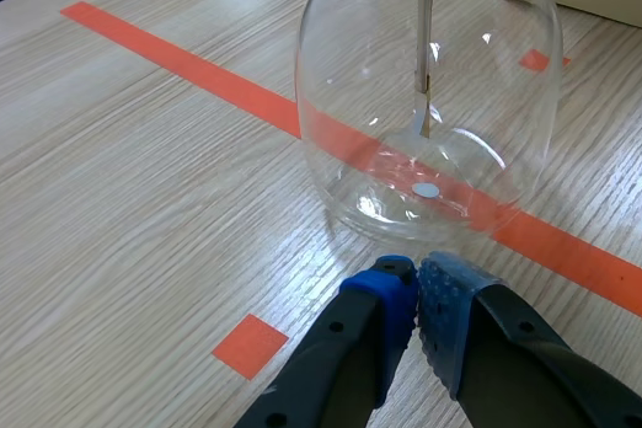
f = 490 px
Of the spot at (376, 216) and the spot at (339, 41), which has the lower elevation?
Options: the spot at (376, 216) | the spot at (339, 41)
the spot at (376, 216)

